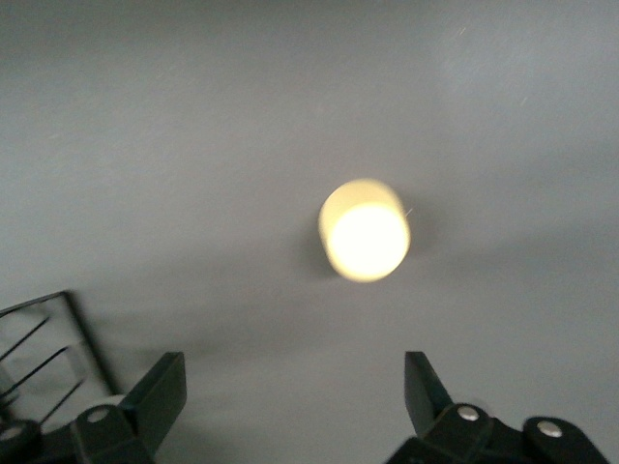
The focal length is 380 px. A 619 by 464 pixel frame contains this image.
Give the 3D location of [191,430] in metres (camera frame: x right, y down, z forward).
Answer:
(-0.135, 0.220, 0.414)

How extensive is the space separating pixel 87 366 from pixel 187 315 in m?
0.13

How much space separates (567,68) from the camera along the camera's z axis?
0.32 metres

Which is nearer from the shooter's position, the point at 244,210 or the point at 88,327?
the point at 244,210

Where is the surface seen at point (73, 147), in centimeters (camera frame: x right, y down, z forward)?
(-22.1, -8.0, 34.4)

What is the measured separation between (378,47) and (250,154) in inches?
5.67

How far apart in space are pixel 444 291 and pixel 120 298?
326mm

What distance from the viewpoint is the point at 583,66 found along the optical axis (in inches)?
12.52

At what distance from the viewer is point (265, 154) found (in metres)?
0.34

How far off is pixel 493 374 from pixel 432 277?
129 millimetres

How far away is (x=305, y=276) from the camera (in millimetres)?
369

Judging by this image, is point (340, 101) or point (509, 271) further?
point (509, 271)

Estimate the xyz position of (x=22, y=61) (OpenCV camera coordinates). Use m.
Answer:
(-0.255, -0.152, 0.328)

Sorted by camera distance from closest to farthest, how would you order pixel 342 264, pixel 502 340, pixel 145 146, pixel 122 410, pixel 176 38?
pixel 122 410
pixel 342 264
pixel 176 38
pixel 145 146
pixel 502 340

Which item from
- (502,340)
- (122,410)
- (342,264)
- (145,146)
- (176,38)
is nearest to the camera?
(122,410)

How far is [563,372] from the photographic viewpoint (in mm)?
388

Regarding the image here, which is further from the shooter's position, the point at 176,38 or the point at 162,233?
the point at 162,233

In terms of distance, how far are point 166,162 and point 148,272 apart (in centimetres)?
11.1

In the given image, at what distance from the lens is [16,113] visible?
338 millimetres

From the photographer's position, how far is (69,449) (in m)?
0.10

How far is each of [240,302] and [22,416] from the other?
286 millimetres

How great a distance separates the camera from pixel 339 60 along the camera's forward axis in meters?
0.32

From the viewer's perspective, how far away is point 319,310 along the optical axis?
377 millimetres
